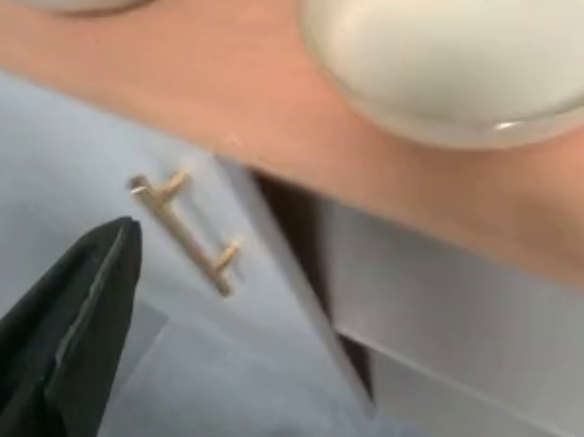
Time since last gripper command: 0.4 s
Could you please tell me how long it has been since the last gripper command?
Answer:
0.4 s
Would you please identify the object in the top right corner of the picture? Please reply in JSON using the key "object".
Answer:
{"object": "bowl"}
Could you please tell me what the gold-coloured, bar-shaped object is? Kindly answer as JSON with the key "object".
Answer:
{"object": "handle"}
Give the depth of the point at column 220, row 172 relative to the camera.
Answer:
33.8 centimeters
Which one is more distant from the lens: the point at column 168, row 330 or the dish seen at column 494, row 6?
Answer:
The point at column 168, row 330
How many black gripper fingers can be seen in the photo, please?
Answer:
Just one
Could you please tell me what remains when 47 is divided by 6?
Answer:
A remainder of 5
